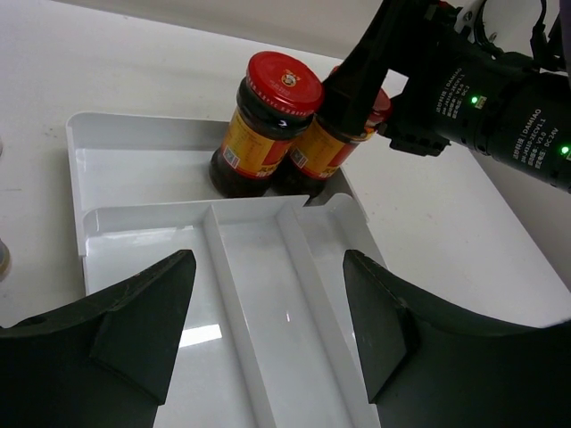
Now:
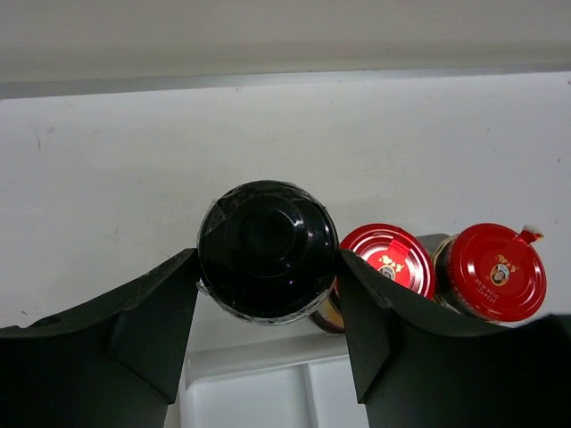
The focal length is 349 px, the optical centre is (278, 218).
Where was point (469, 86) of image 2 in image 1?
[318, 59]
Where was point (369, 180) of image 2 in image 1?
hidden
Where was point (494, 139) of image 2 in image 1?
hidden
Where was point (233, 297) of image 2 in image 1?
moved
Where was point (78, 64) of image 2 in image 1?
out of view
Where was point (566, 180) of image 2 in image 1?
hidden
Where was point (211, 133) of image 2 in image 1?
[98, 43]
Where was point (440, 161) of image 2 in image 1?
hidden
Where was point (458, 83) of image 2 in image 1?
[309, 56]
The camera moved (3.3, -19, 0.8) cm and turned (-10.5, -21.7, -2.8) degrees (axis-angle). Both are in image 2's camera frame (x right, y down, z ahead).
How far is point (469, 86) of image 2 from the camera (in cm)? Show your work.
In image 1: (318, 59)
Lens distortion: small
Corrected for the turn = (318, 59) rotated by (10.5, 21.7, 2.8) degrees = (493, -51)
Disparity in y = -51 - 86 = -137 px
Pixels from centre = -51 - 218 = -269 px
Depth = (focal length * move down - pixels from centre * move ahead) / disparity = (349 * (-19) - (-269) * 0.8) / (-137) = (-6631 - (-215.2)) / (-137) = -6415.8 / (-137) = 46.8 cm
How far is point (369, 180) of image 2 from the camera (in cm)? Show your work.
In image 1: hidden, so can't triangulate
Depth: about 39.7 cm
